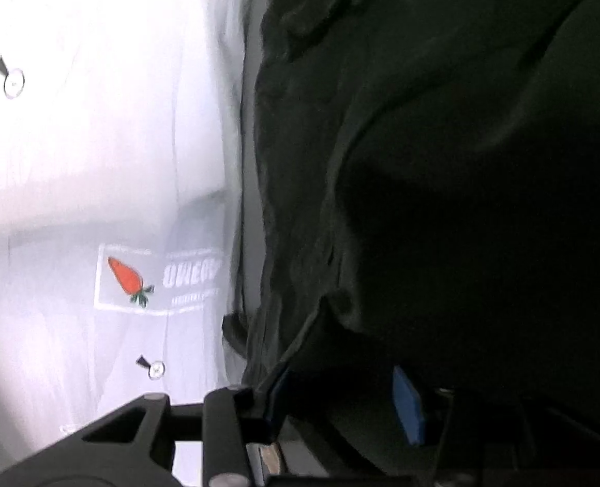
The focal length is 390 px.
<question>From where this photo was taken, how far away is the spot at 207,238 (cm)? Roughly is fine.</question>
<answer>51</answer>
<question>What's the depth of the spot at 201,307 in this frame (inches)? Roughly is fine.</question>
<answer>22</answer>
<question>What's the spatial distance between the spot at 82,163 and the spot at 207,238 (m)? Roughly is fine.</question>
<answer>0.20</answer>
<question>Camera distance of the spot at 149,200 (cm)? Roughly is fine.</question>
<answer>45</answer>
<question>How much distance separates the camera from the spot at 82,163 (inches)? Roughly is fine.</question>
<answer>15</answer>
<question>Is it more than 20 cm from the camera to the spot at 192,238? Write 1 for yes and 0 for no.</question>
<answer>1</answer>
